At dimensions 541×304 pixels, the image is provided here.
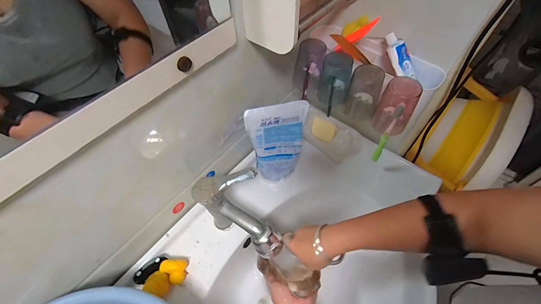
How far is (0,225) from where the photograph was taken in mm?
280

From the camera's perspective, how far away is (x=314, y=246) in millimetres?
422

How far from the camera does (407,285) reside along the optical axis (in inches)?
20.46

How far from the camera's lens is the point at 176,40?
2125 millimetres

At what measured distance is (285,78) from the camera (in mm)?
578

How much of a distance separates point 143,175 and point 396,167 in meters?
0.583

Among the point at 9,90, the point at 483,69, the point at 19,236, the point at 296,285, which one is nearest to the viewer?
the point at 19,236

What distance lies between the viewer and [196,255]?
0.537 meters

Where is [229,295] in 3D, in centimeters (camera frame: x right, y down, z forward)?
(-9.4, 33.1, 59.3)

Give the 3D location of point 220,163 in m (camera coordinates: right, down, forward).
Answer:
(-0.113, 0.027, 0.583)

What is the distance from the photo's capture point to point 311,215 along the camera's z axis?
0.659 m

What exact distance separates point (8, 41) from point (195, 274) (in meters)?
0.605

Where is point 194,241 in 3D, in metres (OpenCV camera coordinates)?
(-0.164, 0.191, 0.554)

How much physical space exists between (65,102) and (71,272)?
509mm

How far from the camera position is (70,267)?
0.395 metres

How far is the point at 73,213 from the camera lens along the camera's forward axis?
1.137 ft

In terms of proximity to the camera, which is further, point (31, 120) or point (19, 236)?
point (31, 120)

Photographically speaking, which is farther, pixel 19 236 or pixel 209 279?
pixel 209 279

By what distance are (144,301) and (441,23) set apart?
25.79 inches

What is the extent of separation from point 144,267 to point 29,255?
20.9 cm

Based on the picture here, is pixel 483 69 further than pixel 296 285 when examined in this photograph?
Yes

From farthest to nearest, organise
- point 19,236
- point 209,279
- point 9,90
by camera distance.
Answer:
point 9,90
point 209,279
point 19,236

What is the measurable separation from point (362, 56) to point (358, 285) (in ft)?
1.594
